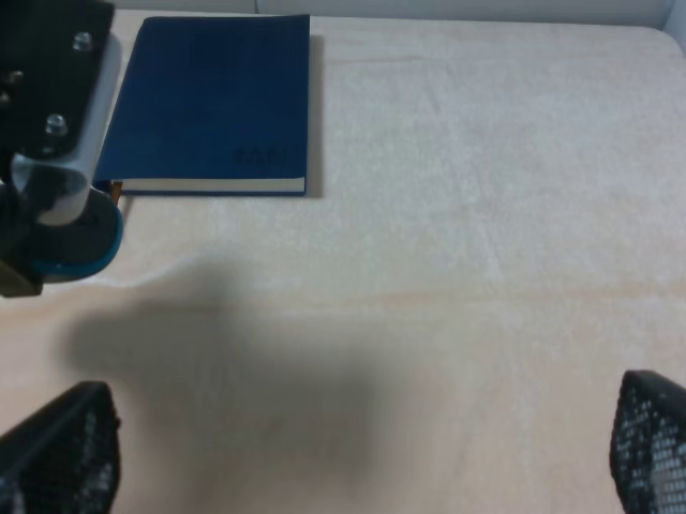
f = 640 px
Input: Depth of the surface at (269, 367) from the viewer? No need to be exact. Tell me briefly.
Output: Roughly 40 cm from the viewpoint.
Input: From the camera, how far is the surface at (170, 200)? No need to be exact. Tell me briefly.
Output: Maybe 49 cm.
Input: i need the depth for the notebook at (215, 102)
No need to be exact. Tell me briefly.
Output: Estimated at 53 cm.
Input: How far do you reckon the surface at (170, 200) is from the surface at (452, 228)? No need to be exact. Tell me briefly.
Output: Around 21 cm, point to point.
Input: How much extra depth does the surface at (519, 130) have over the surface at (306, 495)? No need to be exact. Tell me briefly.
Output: 19 cm, approximately.
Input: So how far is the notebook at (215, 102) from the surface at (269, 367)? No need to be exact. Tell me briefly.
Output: About 24 cm.
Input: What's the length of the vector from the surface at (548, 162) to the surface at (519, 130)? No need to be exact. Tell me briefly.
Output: Around 4 cm.
